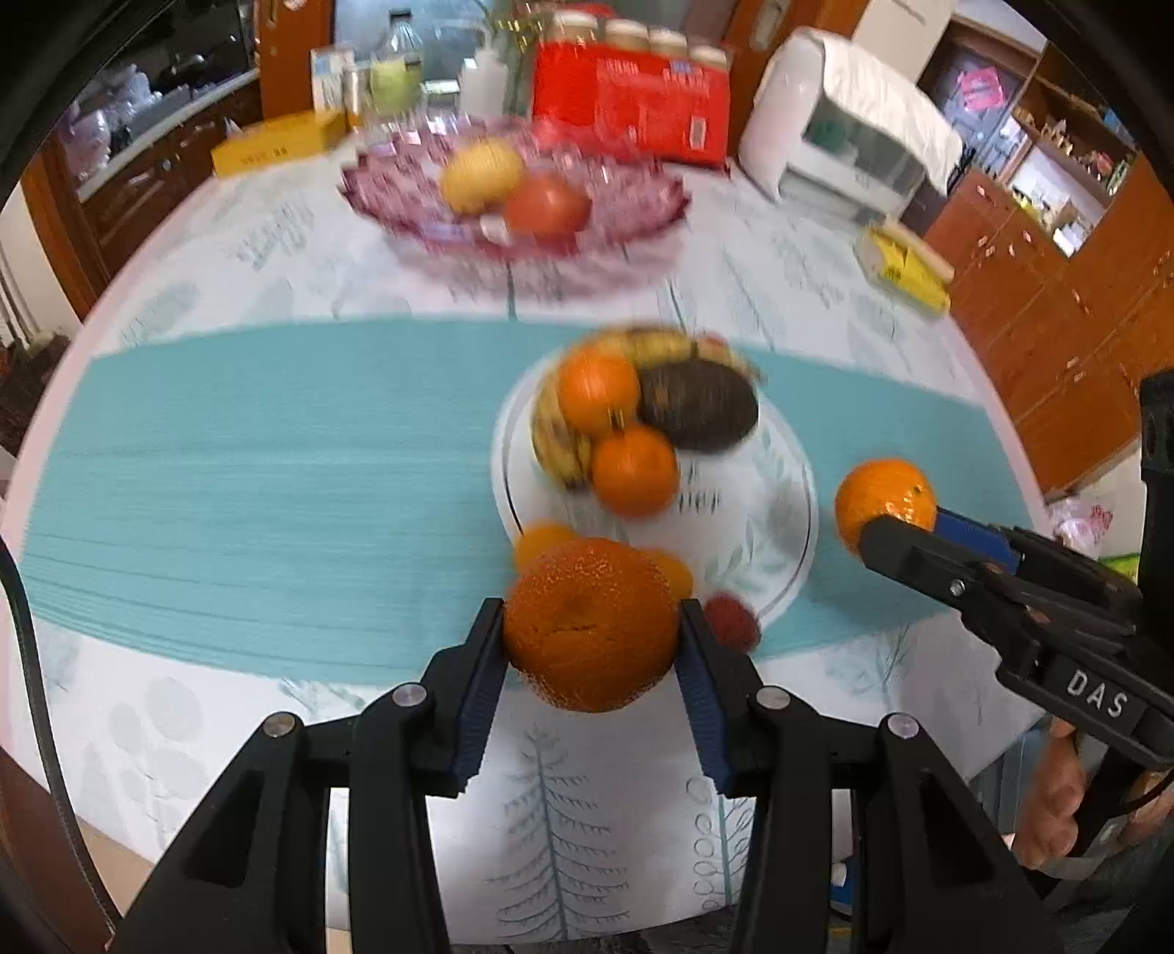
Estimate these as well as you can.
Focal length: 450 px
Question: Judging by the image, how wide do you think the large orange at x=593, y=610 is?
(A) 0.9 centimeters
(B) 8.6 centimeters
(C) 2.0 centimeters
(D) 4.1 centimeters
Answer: D

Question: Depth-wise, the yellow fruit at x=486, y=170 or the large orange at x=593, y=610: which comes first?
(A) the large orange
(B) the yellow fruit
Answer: A

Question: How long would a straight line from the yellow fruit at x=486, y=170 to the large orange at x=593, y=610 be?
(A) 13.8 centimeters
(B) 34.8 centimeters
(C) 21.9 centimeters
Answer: B

